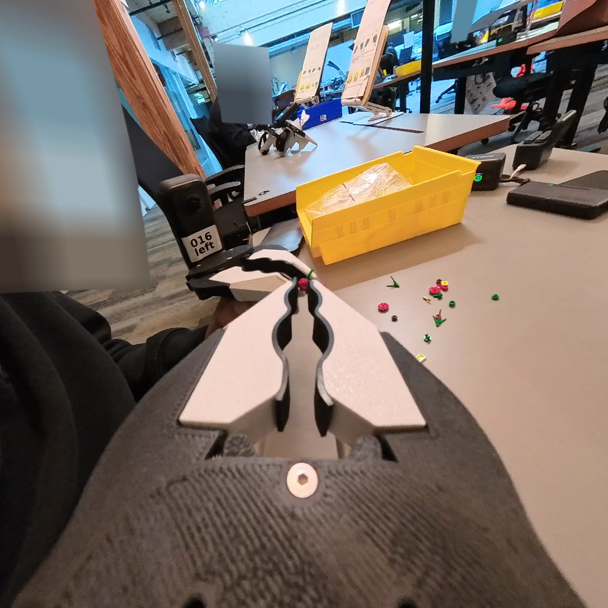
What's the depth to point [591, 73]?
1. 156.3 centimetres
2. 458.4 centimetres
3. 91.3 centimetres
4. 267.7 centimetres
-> 1
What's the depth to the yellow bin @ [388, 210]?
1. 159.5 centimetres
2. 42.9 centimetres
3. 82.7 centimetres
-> 2
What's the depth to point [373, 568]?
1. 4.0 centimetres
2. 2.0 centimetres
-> 1
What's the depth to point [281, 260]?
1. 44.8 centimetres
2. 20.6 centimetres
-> 2
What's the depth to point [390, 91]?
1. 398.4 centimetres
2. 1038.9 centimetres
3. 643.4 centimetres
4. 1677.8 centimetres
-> 1
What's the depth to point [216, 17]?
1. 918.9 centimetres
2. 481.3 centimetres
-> 2
